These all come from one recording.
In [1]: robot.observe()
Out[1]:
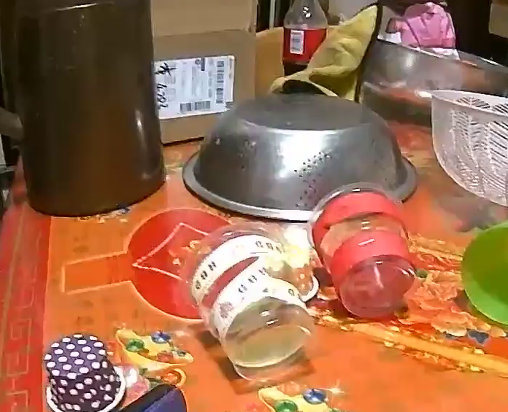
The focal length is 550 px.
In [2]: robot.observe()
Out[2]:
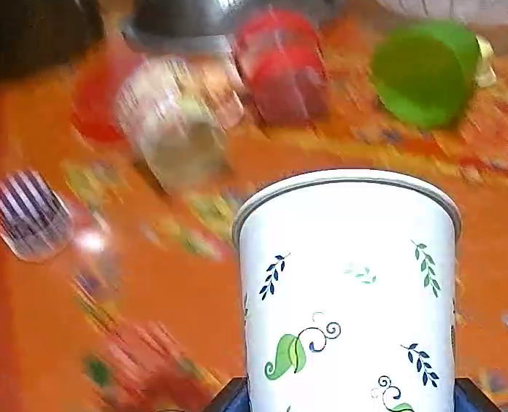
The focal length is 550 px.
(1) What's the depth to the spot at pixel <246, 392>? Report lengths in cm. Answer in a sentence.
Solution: The distance from the camera to the spot at pixel <246, 392> is 13.4 centimeters.
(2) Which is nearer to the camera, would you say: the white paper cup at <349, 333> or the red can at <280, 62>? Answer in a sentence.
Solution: Looking at the white paper cup at <349, 333> and the red can at <280, 62>, what sits nearer the lens is the white paper cup.
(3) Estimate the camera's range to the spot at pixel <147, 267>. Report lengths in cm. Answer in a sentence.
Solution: By my estimate, the spot at pixel <147, 267> is 32.6 centimeters from the camera.
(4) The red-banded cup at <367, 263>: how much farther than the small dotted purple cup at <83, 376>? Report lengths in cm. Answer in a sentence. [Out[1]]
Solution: The red-banded cup at <367, 263> is farther from the camera than the small dotted purple cup at <83, 376> by 6.4 centimeters.
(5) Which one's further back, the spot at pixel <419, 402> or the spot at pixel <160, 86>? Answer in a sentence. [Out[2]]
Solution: Between the spot at pixel <160, 86> and the spot at pixel <419, 402>, the one that lies farther from the camera is the spot at pixel <160, 86>.
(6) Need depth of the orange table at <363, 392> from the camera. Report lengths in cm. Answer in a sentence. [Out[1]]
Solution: The orange table at <363, 392> has a depth from the camera of 30.6 centimeters.
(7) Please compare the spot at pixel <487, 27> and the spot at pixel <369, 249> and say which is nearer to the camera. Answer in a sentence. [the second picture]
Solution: When the spot at pixel <487, 27> and the spot at pixel <369, 249> are compared by distance to the camera, the closer is the spot at pixel <369, 249>.
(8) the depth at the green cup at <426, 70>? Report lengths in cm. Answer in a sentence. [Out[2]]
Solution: By my estimate, the green cup at <426, 70> is 37.5 centimeters from the camera.
